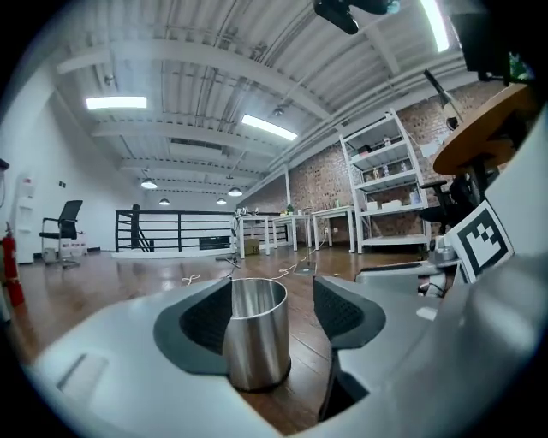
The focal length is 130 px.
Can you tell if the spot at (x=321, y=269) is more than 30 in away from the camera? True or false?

true

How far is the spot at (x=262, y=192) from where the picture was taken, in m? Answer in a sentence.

Measured from the camera, the spot at (x=262, y=192) is 5.658 m away.

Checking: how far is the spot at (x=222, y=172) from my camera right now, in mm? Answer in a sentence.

The spot at (x=222, y=172) is at a depth of 4723 mm.

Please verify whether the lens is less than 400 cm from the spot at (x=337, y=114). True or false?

true

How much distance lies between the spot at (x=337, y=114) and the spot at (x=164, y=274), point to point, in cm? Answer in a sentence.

The Euclidean distance from the spot at (x=337, y=114) to the spot at (x=164, y=274) measures 383.5 cm.

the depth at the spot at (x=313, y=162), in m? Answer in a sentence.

The distance from the camera to the spot at (x=313, y=162) is 3.250 m.

